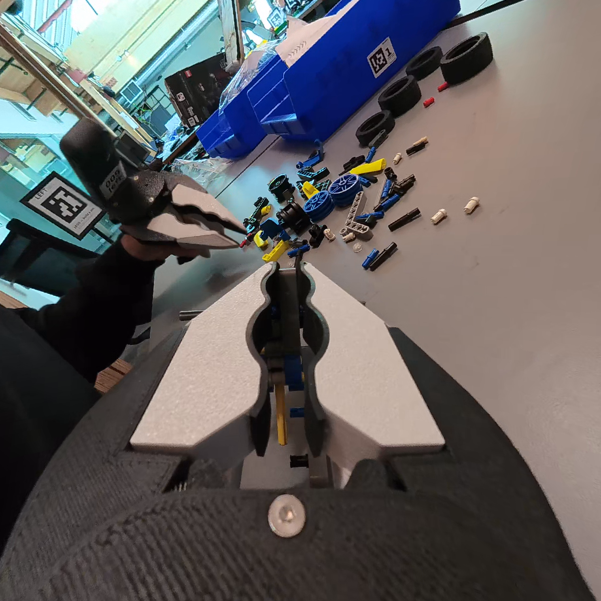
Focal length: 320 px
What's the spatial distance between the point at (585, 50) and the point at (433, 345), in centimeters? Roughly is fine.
26 centimeters
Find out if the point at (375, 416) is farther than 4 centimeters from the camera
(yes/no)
yes
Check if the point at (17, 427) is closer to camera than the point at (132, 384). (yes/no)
no
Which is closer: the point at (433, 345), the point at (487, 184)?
the point at (433, 345)
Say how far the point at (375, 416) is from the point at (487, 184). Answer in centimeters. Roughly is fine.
21 centimeters
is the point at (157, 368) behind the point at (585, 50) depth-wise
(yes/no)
no
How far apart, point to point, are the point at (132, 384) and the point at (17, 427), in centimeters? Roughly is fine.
23 centimeters
